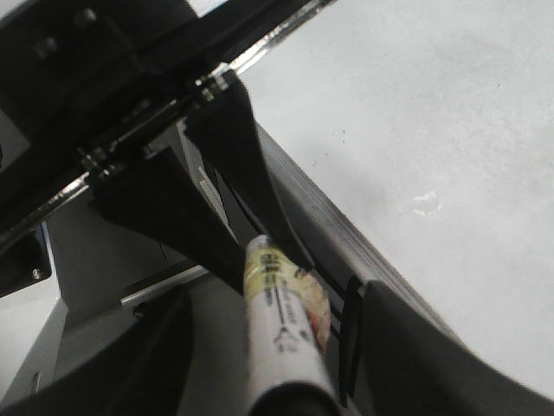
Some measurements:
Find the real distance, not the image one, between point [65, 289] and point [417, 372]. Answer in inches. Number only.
15.2
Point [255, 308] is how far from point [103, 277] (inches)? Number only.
46.2
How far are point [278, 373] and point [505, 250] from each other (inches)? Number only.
6.6
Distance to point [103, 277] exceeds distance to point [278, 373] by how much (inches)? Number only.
42.7
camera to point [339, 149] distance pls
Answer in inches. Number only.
11.7
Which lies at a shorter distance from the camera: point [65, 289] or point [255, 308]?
point [255, 308]
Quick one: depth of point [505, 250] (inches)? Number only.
8.2
